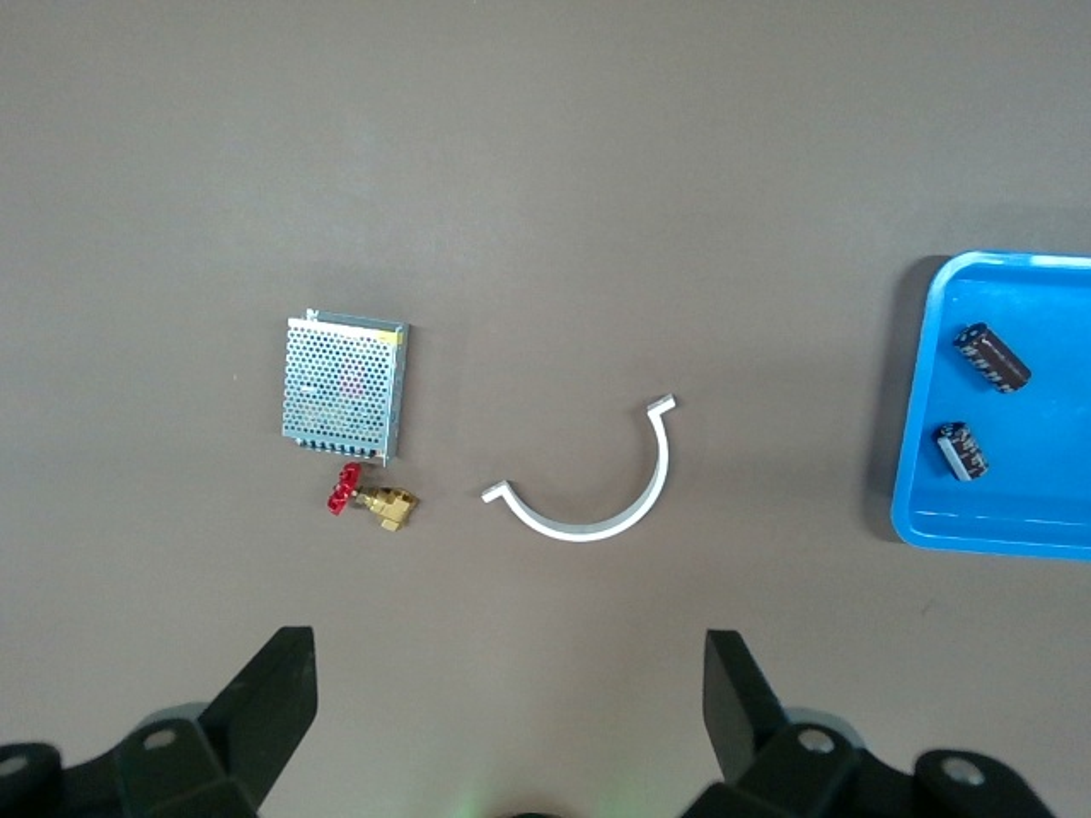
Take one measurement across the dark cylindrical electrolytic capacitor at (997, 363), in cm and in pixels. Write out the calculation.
True size ≈ 6.6 cm
Endpoints: (966, 330), (1019, 387)
Size in the image = √((1019 − 966)² + (387 − 330)²) = 78 px
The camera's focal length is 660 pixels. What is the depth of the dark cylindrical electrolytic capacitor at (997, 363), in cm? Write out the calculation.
Depth = focal length × true size / size in the image = 660 × 6.6 / 78 = 55.8 cm
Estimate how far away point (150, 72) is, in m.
0.58
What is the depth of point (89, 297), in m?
0.63
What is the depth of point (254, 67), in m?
0.58
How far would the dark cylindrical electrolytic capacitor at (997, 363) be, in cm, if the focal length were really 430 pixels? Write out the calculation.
Depth = focal length × true size / size in the image = 430 × 6.6 / 78 = 36.4 cm
